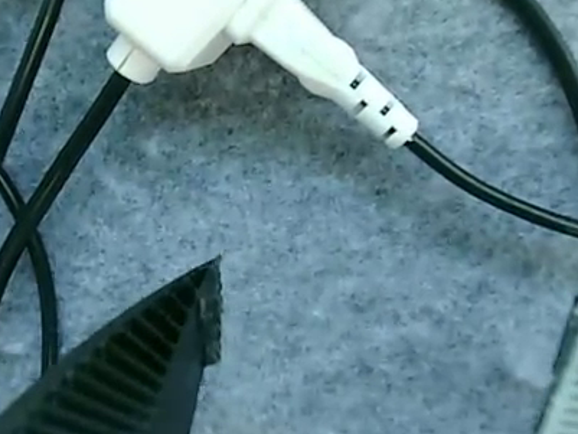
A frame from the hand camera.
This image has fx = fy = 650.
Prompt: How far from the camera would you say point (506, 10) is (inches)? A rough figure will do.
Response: Estimated at 5 inches.

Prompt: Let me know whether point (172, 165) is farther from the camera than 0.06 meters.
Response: yes

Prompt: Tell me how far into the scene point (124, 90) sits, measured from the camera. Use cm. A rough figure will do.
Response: Looks like 13 centimeters.

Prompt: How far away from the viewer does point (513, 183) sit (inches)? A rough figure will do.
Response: Point (513, 183) sits about 5 inches away.

